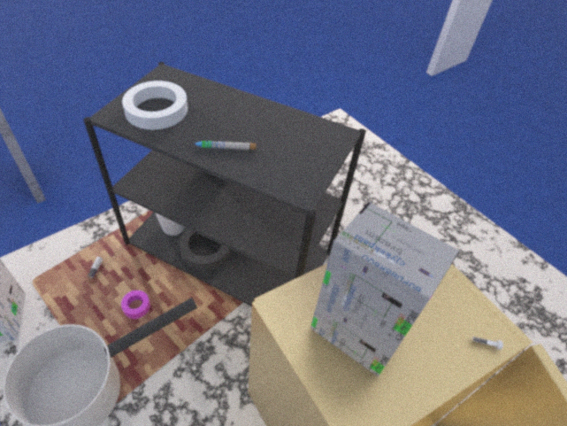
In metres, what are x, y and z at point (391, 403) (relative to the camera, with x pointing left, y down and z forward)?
(-0.115, 0.204, 0.475)

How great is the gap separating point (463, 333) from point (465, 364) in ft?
0.127

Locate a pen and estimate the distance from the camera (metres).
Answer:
[226, 145], 0.681 metres

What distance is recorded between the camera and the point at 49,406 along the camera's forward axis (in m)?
0.730

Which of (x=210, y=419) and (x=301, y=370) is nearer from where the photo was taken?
(x=301, y=370)

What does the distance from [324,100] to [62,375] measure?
244.3 centimetres

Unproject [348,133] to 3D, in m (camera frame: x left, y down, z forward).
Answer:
(-0.108, -0.134, 0.736)

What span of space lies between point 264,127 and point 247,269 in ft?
1.148

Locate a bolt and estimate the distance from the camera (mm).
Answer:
[496, 344], 523 mm

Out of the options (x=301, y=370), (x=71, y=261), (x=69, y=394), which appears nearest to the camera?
(x=301, y=370)

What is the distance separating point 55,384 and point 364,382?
0.587 meters

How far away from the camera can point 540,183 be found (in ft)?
8.153

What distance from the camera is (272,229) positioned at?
0.807 m

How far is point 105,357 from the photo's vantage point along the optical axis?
797mm

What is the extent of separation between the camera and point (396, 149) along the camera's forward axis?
2.595 metres

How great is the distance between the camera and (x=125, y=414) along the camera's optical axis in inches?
29.18

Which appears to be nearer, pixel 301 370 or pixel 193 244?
pixel 301 370

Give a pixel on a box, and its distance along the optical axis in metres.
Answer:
(378,285), 0.393 metres

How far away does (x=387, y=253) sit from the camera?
38.8 cm

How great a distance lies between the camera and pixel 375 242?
39.5cm
